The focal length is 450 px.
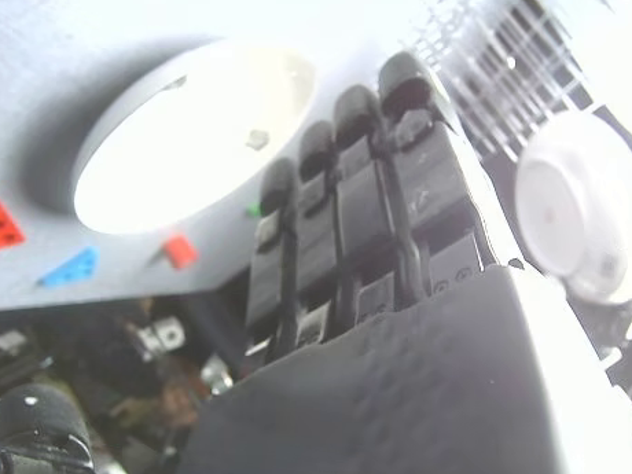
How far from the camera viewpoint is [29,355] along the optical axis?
4.169 feet

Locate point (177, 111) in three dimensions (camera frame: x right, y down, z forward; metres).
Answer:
(-0.093, -0.083, 0.307)

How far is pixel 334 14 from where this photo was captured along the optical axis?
0.334 m

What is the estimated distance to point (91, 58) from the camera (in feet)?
0.726

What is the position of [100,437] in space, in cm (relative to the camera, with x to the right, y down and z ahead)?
(-92.9, 86.6, 187.6)

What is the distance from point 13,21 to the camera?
0.587 ft

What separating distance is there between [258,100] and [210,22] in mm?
105

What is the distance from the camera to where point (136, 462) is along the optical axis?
187.6 centimetres

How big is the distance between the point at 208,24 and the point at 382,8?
174 mm

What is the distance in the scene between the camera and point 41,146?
249 millimetres

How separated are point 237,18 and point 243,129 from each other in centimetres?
12.6

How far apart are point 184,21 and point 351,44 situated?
18.1cm

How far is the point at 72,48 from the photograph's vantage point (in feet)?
0.686

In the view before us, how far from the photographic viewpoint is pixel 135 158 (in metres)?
0.322

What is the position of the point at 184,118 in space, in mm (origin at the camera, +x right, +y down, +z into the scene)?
(-91, -82, 318)

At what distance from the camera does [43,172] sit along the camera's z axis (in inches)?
10.63

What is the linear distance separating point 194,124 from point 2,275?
0.611ft
